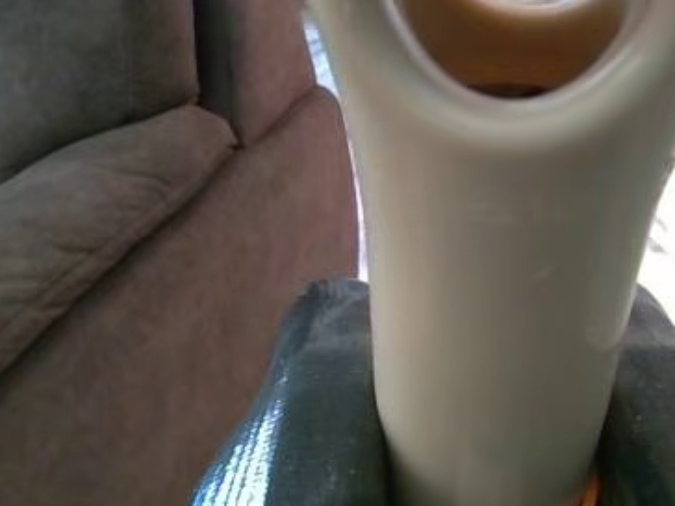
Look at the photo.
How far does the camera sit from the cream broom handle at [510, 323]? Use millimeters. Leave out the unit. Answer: 55
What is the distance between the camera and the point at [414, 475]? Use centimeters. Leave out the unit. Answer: 6.3
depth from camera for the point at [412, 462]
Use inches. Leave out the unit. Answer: 2.5
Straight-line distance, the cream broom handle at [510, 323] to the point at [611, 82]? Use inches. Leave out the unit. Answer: 0.9
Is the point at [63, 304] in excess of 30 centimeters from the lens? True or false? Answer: true
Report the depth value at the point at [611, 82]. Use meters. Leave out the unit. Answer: 0.061
